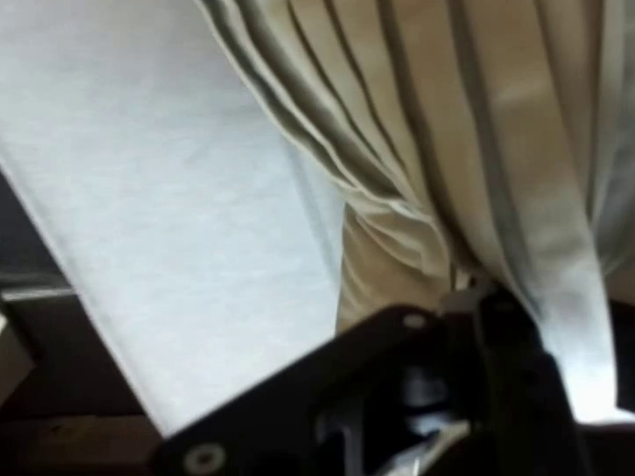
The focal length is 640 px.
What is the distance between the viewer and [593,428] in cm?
9.3

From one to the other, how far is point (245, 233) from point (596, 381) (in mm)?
356

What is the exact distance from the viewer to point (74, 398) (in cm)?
140.0

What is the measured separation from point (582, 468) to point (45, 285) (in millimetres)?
1282

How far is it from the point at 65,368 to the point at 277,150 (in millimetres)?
1095

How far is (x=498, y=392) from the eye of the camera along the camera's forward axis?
0.092 metres

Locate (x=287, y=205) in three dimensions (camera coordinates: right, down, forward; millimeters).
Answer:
(-20, -23, 442)

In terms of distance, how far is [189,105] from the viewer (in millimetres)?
416

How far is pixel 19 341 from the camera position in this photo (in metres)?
1.340

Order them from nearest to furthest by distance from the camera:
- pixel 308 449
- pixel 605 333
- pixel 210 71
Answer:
pixel 308 449, pixel 605 333, pixel 210 71

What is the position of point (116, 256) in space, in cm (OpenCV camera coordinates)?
(-15.0, 1.4, 50.3)

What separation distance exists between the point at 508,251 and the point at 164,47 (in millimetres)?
318

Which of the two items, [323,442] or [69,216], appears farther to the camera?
[69,216]

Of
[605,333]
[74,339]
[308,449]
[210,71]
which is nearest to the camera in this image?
[308,449]

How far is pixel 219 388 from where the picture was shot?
1.828 ft

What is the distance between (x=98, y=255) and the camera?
508 mm

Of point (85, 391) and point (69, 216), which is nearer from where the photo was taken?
point (69, 216)

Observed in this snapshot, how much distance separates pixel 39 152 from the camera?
466 millimetres

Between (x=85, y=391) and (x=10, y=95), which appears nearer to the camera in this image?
(x=10, y=95)

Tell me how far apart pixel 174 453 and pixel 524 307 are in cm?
7.5

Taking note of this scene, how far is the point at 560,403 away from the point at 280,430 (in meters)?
0.040

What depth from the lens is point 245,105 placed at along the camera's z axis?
408 mm

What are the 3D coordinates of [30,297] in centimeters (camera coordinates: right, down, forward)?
(-53.3, 11.1, 127.0)
